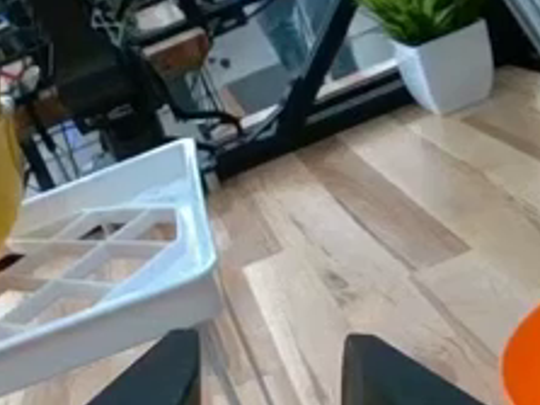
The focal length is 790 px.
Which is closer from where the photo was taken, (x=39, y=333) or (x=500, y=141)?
(x=39, y=333)

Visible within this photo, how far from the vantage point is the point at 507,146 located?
619 mm

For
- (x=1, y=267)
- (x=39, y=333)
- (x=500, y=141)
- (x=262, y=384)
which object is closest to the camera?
(x=39, y=333)

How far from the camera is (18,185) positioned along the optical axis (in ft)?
0.911

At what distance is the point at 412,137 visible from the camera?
2.333 ft

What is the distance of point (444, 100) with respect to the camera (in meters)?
0.734

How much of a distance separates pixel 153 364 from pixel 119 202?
0.741 ft

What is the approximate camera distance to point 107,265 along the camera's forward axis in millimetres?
274

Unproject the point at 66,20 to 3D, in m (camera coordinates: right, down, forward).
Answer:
(-0.174, -0.155, 0.666)

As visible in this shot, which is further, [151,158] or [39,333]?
[151,158]

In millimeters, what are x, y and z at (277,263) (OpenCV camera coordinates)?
(4, 45, 573)

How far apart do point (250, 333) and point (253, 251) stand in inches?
4.86

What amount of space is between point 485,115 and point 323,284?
268 mm

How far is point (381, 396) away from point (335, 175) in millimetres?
611

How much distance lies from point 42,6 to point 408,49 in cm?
32.7

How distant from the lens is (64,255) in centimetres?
28.6

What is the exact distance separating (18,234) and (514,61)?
60.0cm

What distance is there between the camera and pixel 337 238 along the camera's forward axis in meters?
0.574

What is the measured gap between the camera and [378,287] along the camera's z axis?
1.606ft

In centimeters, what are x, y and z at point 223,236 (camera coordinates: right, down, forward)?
(-3.9, 2.9, 65.5)

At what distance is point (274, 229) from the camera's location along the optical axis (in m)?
0.633

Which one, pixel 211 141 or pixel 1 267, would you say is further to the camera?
pixel 211 141

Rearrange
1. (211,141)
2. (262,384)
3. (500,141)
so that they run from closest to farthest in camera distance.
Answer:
1. (262,384)
2. (500,141)
3. (211,141)
